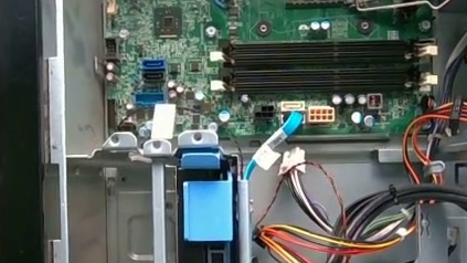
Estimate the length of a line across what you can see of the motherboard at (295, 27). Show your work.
True span: about 24.3 cm
Edges: (106, 27), (432, 27)
Apparent span = 432 - 106 = 326 px
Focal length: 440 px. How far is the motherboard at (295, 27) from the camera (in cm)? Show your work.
Distance from the camera = focal length * true span / apparent span = 440 * 24.3 / 326 = 32.8 cm
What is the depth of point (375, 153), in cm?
33.7
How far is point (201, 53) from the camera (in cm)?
33.0
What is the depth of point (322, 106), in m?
0.322
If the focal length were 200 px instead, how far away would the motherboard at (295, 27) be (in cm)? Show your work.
Distance from the camera = focal length * true span / apparent span = 200 * 24.3 / 326 = 14.9 cm
